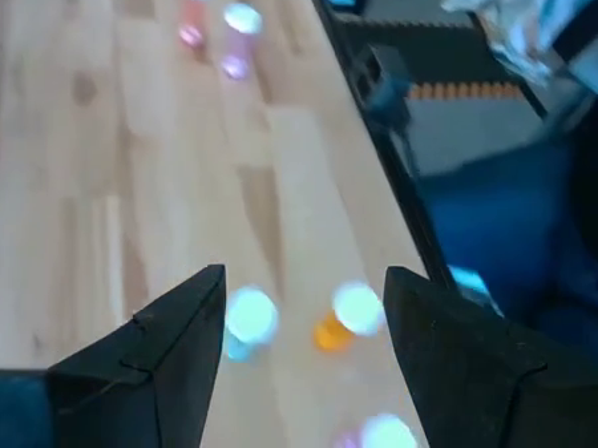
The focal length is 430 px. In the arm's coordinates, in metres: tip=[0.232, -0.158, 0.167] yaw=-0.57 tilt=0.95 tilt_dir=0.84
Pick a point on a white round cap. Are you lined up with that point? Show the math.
White round cap: at (251, 314)
Spot straight below the gripper: (225, 414)
Offset right in the picture ≈ 0.003 m
Offset up in the picture ≈ 0.038 m
Picture right, in the arm's axes = (cos(yaw), sin(yaw)) = (cos(-0.57), sin(-0.57)) = (0.842, -0.540)
Picture up, in the arm's axes = (-sin(yaw), cos(yaw)) = (0.540, 0.842)
Move = offset right * picture right + offset up * picture up = 0.003 * (0.842, -0.540) + 0.038 * (0.540, 0.842) = (0.023, 0.030) m
New position = tip + move = (0.232, -0.158) + (0.023, 0.030) = (0.255, -0.128) m
Distance to move = sqrt(0.023^2 + 0.030^2) = 0.038 m
Lined up (within 0.02 m)? 0.038 >= 0.02, so no
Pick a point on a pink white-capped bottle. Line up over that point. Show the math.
Pink white-capped bottle: at (242, 17)
Spot straight below the gripper: (225, 414)
Offset right in the picture ≈ -0.013 m (as if seen from straight overhead; perspective puts the point's pixel right of the landing spot)
Offset up in the picture ≈ 0.298 m
Picture right, in the arm's axes = (cos(yaw), sin(yaw)) = (cos(-0.57), sin(-0.57)) = (0.842, -0.540)
Picture up, in the arm's axes = (-sin(yaw), cos(yaw)) = (0.540, 0.842)
Move = offset right * picture right + offset up * picture up = -0.013 * (0.842, -0.540) + 0.298 * (0.540, 0.842) = (0.150, 0.258) m
New position = tip + move = (0.232, -0.158) + (0.150, 0.258) = (0.382, 0.100) m
Distance to move = sqrt(0.150^2 + 0.258^2) = 0.298 m
Lined up before moving (within 0.02 m)? 0.298 >= 0.02, so no
